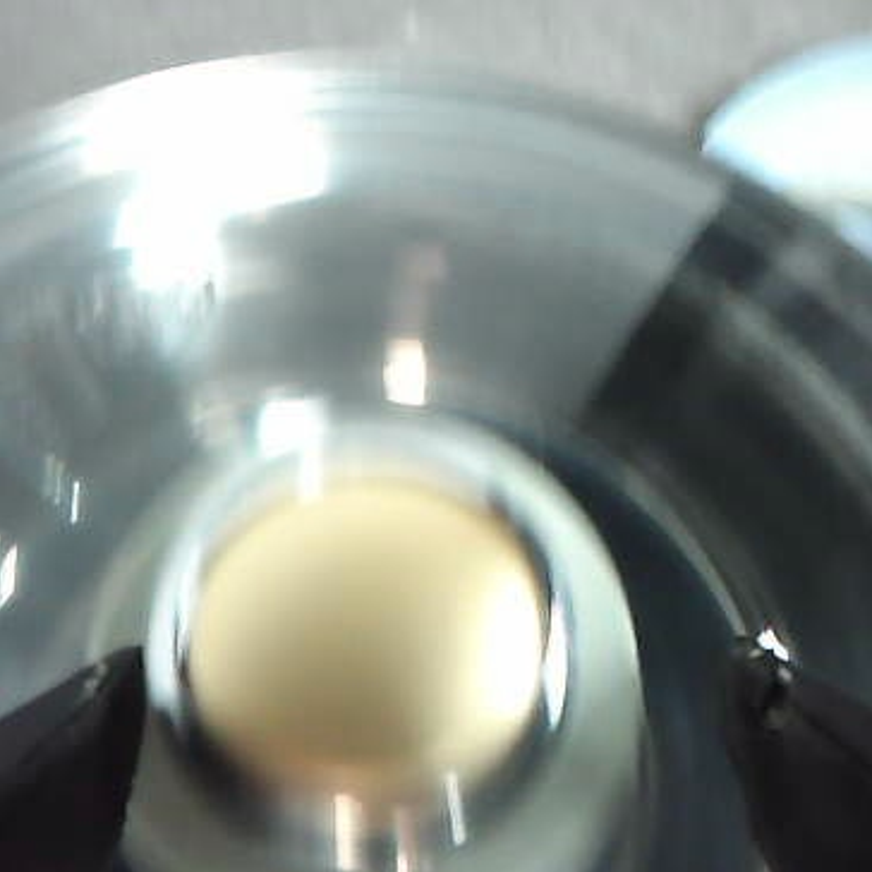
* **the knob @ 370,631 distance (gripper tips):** 2.1 centimeters
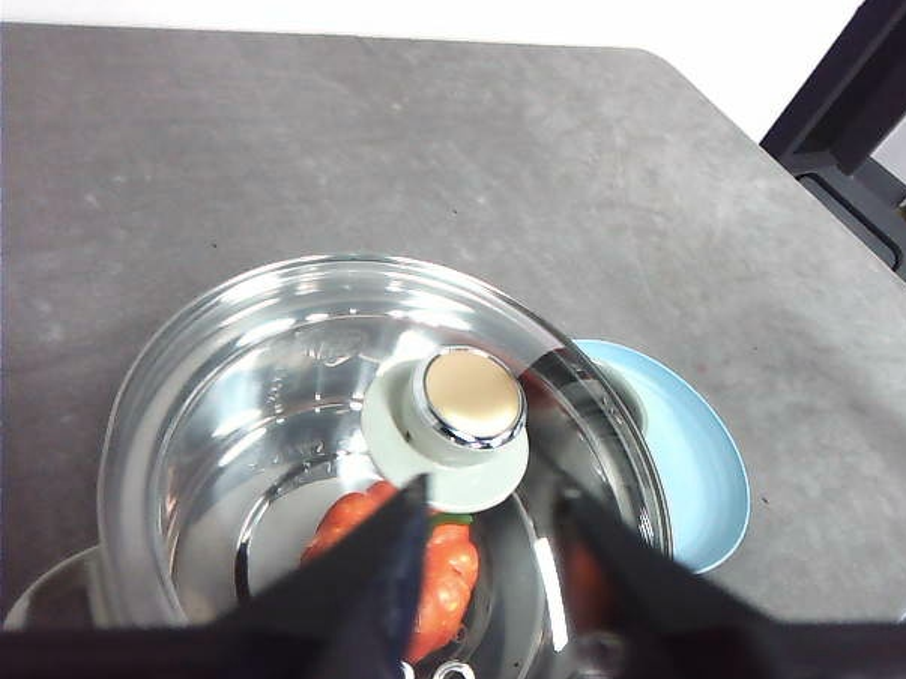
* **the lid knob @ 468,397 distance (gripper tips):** 11.9 centimeters
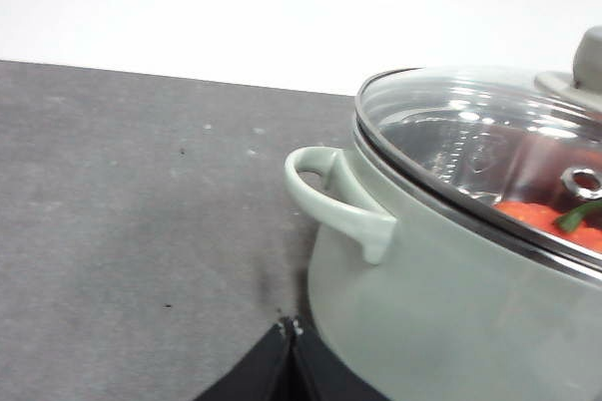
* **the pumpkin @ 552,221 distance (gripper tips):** 21.8 centimeters
